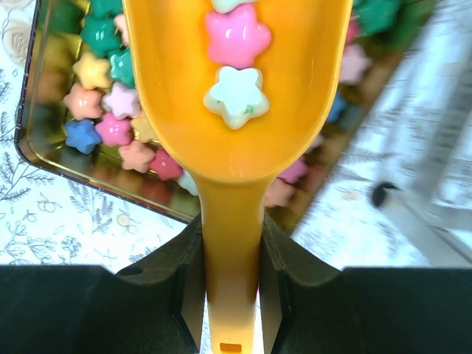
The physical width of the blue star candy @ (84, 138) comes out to 21 mm.
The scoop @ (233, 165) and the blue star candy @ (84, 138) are 142 mm apart.
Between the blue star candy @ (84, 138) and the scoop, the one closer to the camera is the scoop.
